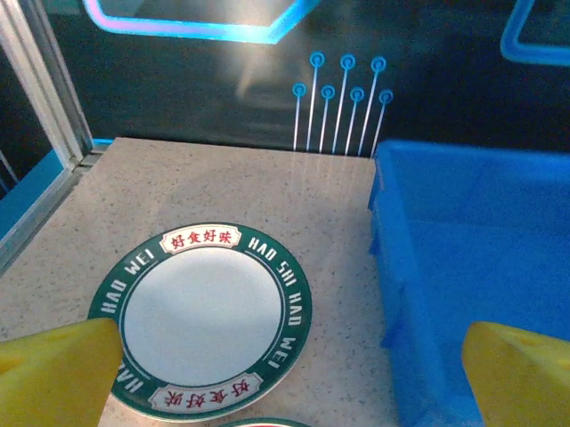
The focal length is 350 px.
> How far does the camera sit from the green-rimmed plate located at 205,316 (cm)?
About 29.7 centimetres
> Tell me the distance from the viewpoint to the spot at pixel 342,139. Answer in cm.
About 48.0 centimetres
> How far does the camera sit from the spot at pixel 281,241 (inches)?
About 14.3 inches
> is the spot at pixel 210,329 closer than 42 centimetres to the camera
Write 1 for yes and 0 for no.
1
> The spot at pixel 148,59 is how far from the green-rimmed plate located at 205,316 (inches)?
About 12.8 inches
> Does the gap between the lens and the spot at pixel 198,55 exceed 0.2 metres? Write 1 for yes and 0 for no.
1
